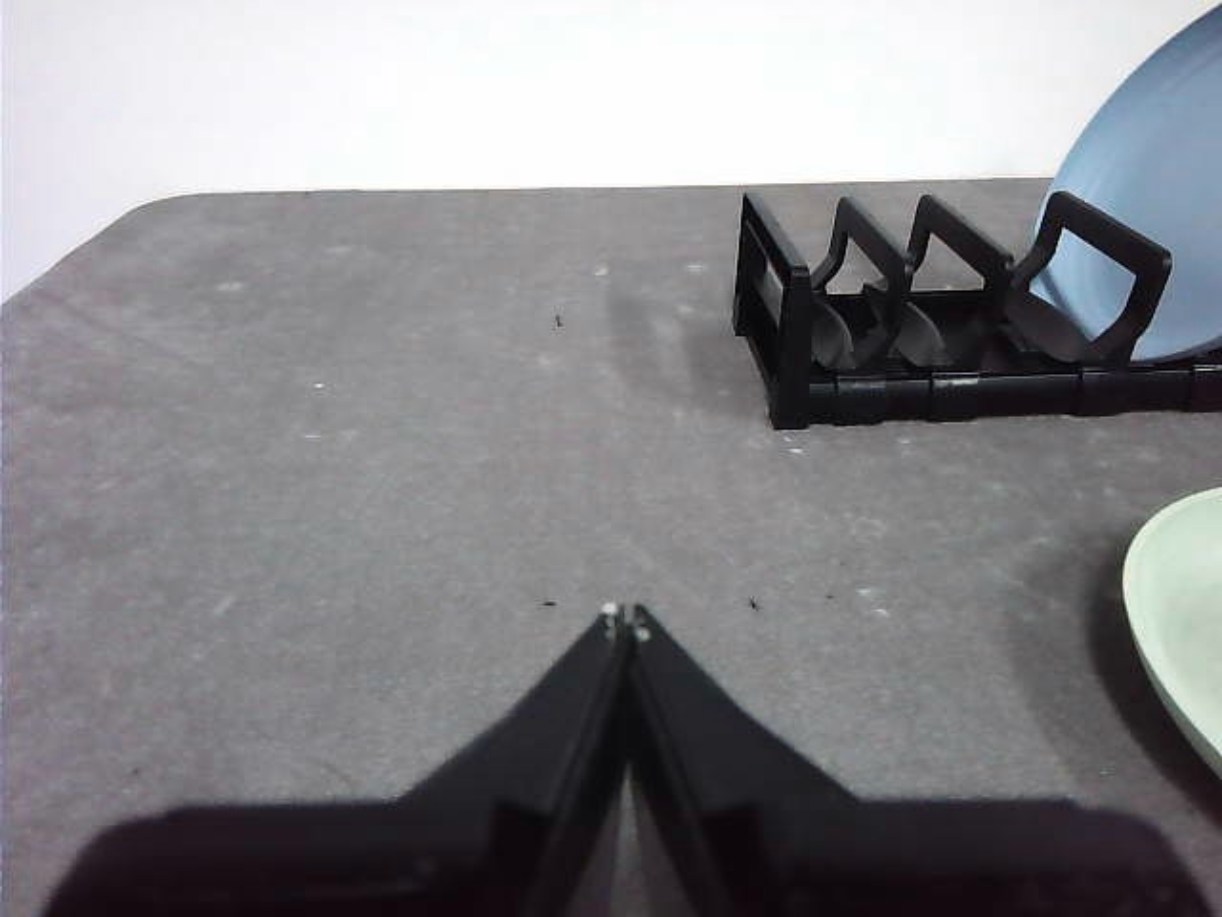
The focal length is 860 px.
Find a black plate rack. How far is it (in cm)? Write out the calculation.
Pixel: (884, 352)
Edges: (734, 311), (1156, 309)
Size in pixels = sqrt((1156 - 734)^2 + (311 - 309)^2) = 422 px
Physical size: about 20.4 cm
Distance = focal length * physical size / size in pixels = 860 * 20.4 / 422 = 41.6 cm
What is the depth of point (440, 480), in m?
0.371
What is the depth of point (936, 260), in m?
0.589
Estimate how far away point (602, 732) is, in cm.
10.0
